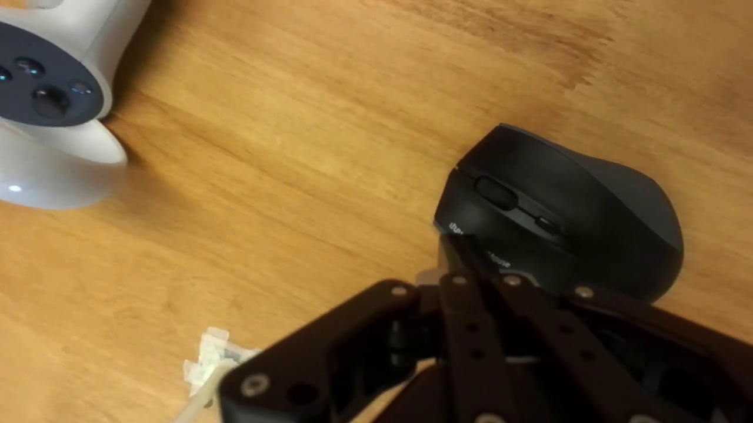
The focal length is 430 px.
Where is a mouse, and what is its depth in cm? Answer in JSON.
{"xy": [576, 206], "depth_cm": 16.2}
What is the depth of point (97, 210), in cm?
23.2
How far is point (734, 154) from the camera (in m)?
0.183
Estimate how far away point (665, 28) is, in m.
0.178
